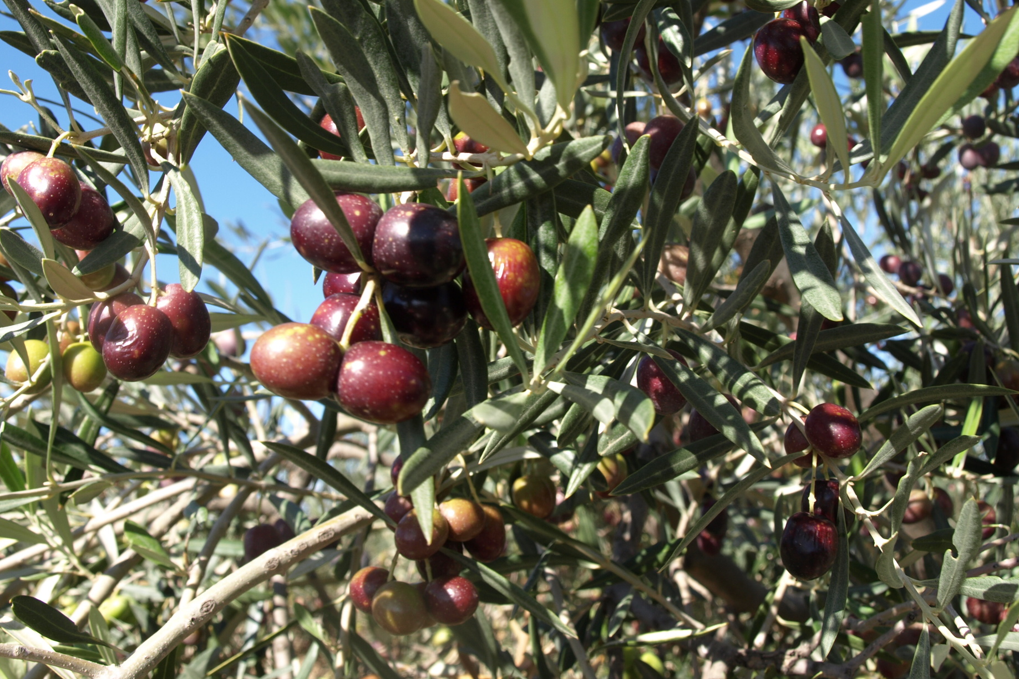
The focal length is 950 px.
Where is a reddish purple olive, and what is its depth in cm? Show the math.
Position in the image: (327, 236)
Endpoints: (295, 246), (382, 215)
Apparent span = √((382 − 295)² + (246 − 215)²) = 92 px
Real span ≈ 2.0 cm
Distance = focal length × real span ÷ apparent span = 950 × 2.0 ÷ 92 = 20.7 cm
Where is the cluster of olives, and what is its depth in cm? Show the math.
Position in the image: (405, 296)
Endpoints: (264, 385), (516, 240)
Apparent span = √((516 − 264)² + (385 − 240)²) = 291 px
Real span ≈ 6.2 cm
Distance = focal length × real span ÷ apparent span = 950 × 6.2 ÷ 291 = 20.2 cm
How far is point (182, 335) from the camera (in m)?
0.265
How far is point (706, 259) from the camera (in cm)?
27.8
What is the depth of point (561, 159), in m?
0.211
